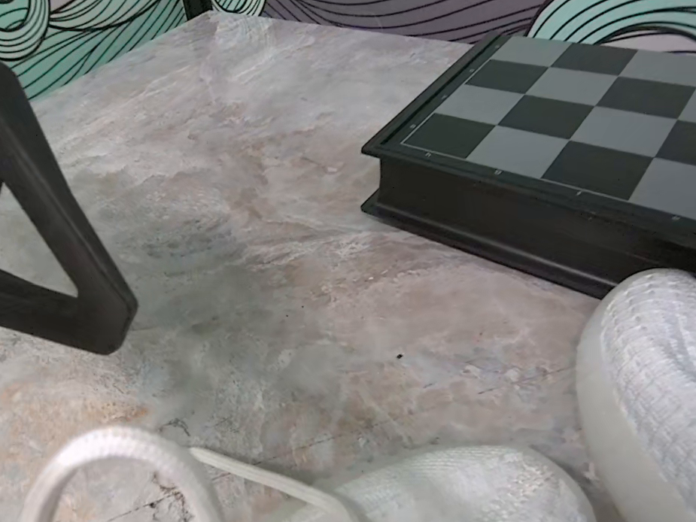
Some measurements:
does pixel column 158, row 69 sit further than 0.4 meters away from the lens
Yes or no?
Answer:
Yes.
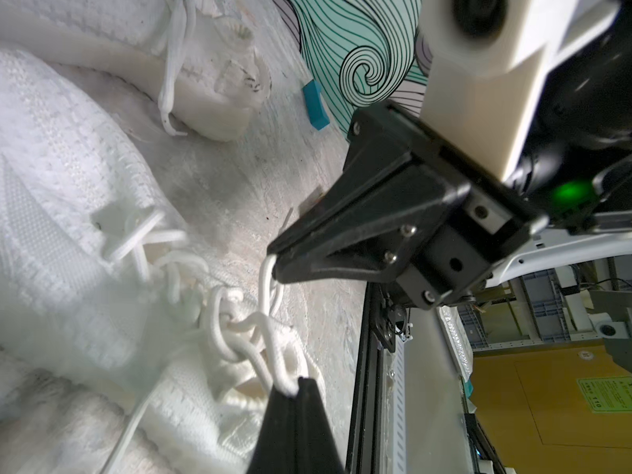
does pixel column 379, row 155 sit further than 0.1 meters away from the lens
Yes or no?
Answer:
Yes.
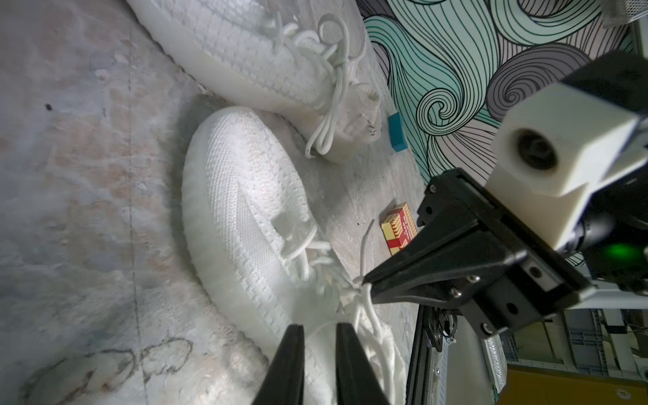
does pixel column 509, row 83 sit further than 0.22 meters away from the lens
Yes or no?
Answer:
Yes.
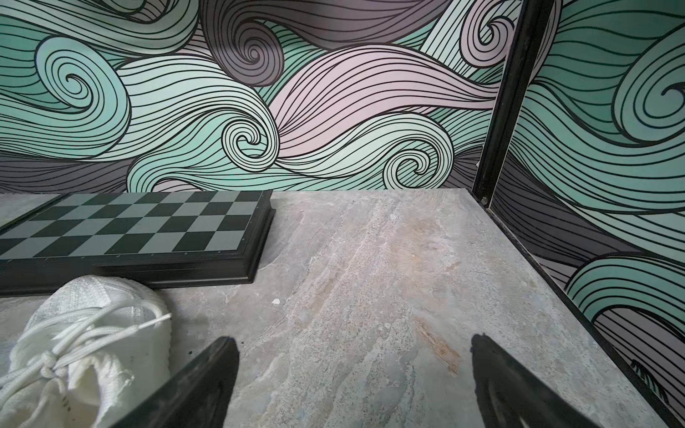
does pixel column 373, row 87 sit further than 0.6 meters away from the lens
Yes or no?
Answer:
No.
